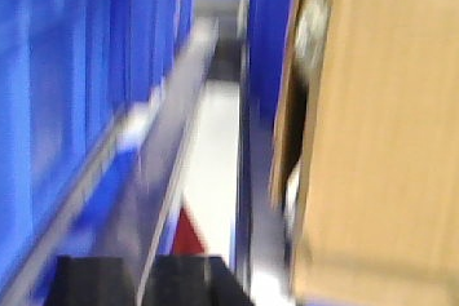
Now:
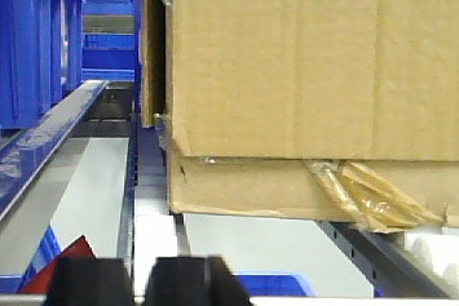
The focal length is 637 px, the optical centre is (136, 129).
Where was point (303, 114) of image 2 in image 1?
[455, 227]
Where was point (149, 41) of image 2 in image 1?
[286, 117]
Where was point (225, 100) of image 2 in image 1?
[367, 200]
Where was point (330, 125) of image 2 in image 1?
out of view
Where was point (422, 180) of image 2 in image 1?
out of view
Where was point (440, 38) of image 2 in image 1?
out of view
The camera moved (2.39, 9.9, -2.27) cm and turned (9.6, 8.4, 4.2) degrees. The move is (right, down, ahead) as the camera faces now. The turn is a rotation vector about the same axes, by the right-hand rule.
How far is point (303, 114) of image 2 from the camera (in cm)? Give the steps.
Match in image 1: (455, 227)
Lens distortion: small
Corrected for the turn = (455, 227) rotated by (-9.6, -8.4, -4.2) degrees = (364, 310)
Disparity in y = 310 - 114 = 196 px
Pixels from centre = 310 - 129 = 181 px
Depth = (focal length * move down - pixels from centre * move ahead) / disparity = (637 * 9.9 - 181 * (-2.27)) / 196 = (6306.3 - (-410.87)) / 196 = 6717.17 / 196 = 34.3 cm
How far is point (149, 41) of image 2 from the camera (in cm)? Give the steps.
Match in image 1: (286, 117)
Lens distortion: small
Corrected for the turn = (286, 117) rotated by (-9.6, -8.4, -4.2) degrees = (194, 216)
Disparity in y = 216 - 41 = 175 px
Pixels from centre = 216 - 129 = 87 px
Depth = (focal length * move down - pixels from centre * move ahead) / disparity = (637 * 9.9 - 87 * (-2.27)) / 175 = (6306.3 - (-197.49)) / 175 = 6503.79 / 175 = 37.2 cm
